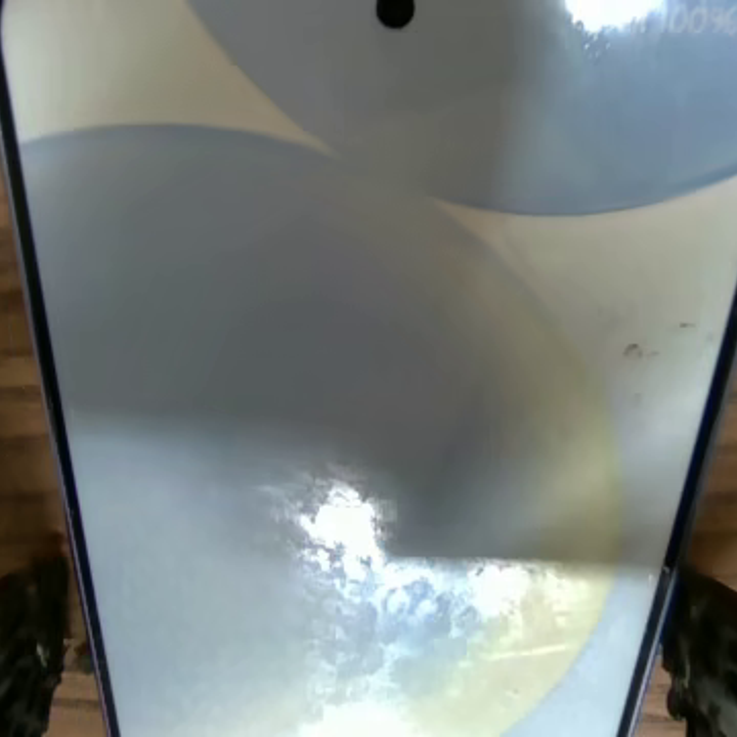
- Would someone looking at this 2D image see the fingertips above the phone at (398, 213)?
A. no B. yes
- A
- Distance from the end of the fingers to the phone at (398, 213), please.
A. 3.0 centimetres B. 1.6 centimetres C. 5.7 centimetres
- C
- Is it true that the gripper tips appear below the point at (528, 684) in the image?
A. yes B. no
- B
